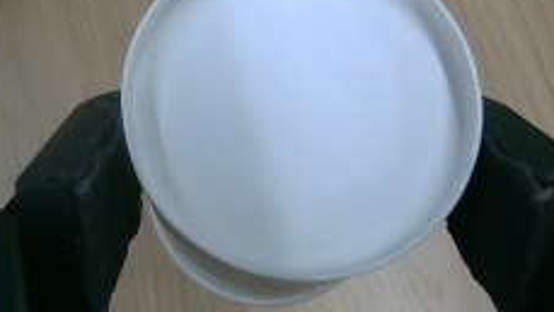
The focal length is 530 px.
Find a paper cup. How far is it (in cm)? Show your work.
Position in the image: (303, 105)
Opposite edges: (135, 169), (468, 51)
Apparent size = sqrt((468 - 135)^2 + (169 - 51)^2) = 353 px
Real size ≈ 5.3 cm
Distance = focal length * real size / apparent size = 530 * 5.3 / 353 = 8.0 cm
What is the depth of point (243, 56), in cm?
8.3
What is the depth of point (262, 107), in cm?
8.1
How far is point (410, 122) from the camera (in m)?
0.08
